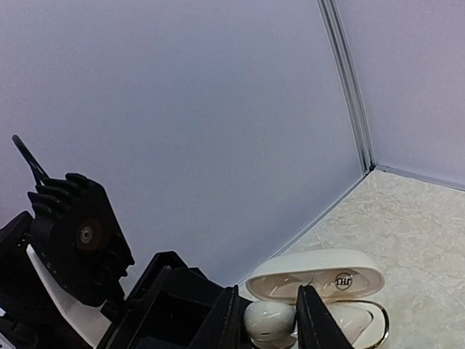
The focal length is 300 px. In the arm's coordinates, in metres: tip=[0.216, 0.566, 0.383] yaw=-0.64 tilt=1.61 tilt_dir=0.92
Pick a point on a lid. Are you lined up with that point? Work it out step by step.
Lid: pixel (342, 274)
Spot straight below the gripper: (268, 299)
Error right in the image ≈ 0.027 m
Error up in the image ≈ 0.011 m
Image right, in the arm's axes = (cos(yaw), sin(yaw)) = (cos(-0.64), sin(-0.64)) = (0.802, -0.597)
Image up, in the arm's axes = (-sin(yaw), cos(yaw)) = (0.597, 0.802)
Move = error right × image right + error up × image up = 0.027 × (0.802, -0.597) + 0.011 × (0.597, 0.802) = (0.028, -0.007) m
New position = tip + move = (0.216, 0.566) + (0.028, -0.007) = (0.244, 0.559) m
Length of the move = √(0.028² + (-0.007)²) = 0.029 m
Lined up (within 0.02 m)? 0.029 ≥ 0.02, so no
